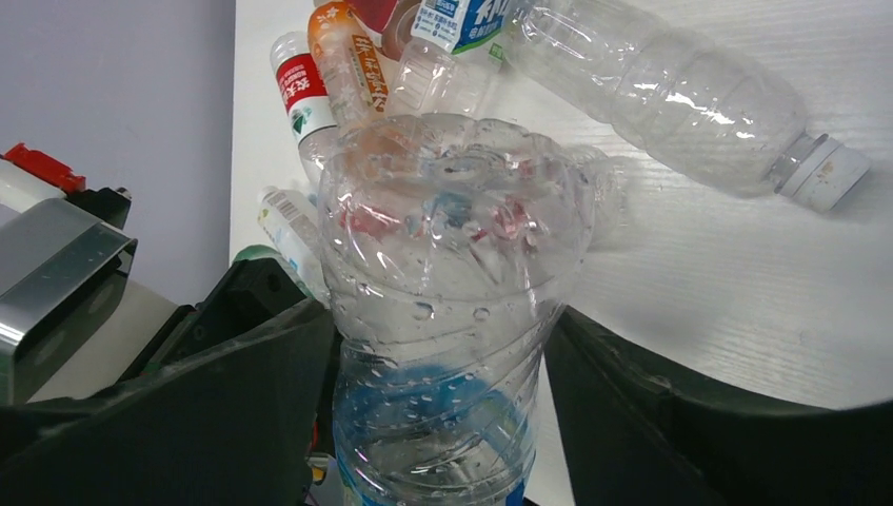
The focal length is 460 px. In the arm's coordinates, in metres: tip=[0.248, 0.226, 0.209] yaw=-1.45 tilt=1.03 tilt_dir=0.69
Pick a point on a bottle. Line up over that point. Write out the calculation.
Bottle: at (687, 97)
Where the gripper would land: (435, 306)
Offset right in the picture ~ 0.024 m
Offset up in the picture ~ 0.105 m
Picture right, in the arm's axes = (cos(yaw), sin(yaw)) = (cos(-1.45), sin(-1.45)) = (0.121, -0.993)
Picture up, in the arm's axes = (-sin(yaw), cos(yaw)) = (0.993, 0.121)
Move = offset right * picture right + offset up * picture up = 0.024 * (0.121, -0.993) + 0.105 * (0.993, 0.121) = (0.107, -0.011) m
New position = tip + move = (0.248, 0.226) + (0.107, -0.011) = (0.355, 0.215) m
Length of the move = sqrt(0.107**2 + (-0.011)**2) = 0.108 m
Lined up before moving (within 0.02 m)? 0.108 >= 0.02, so no
